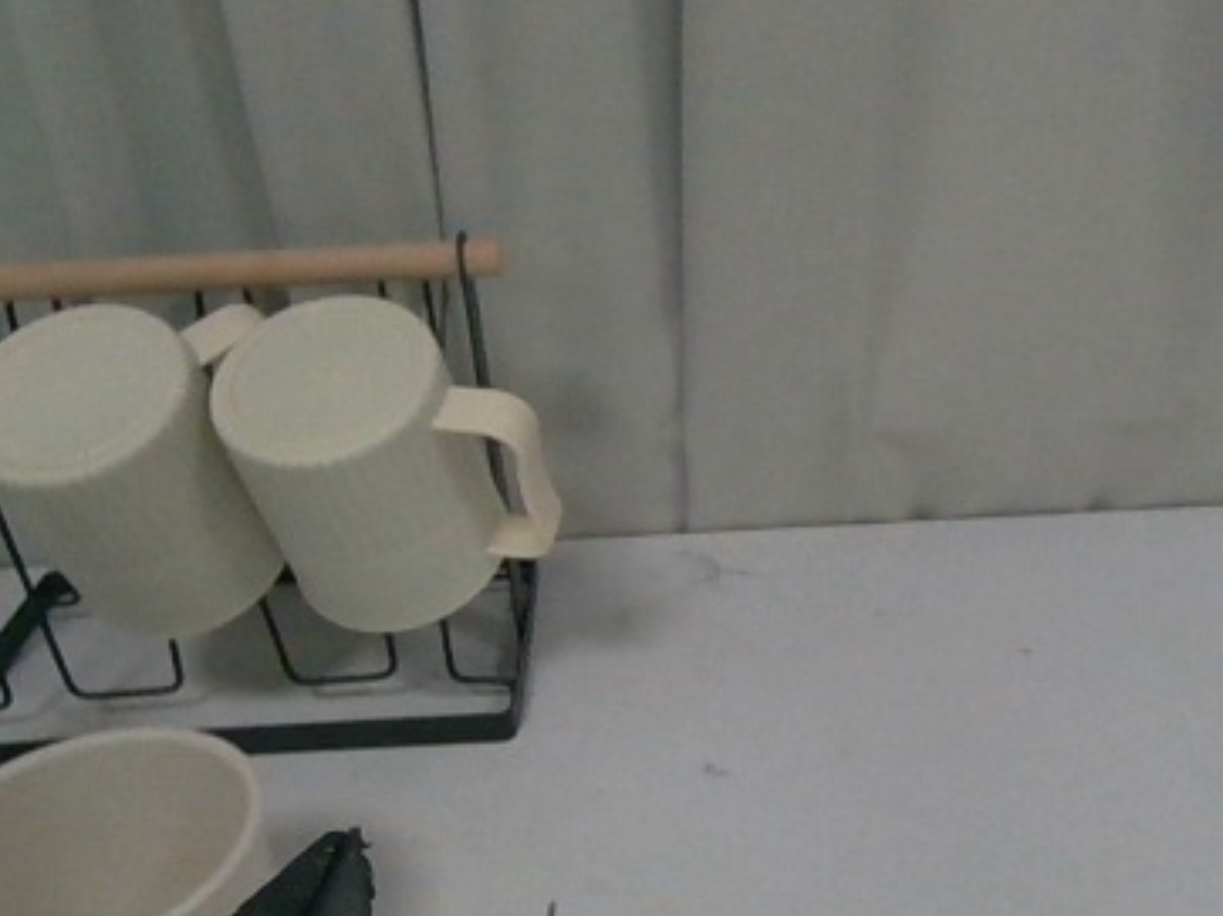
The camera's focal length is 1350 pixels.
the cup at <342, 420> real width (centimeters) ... 8.5
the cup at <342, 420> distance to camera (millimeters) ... 418
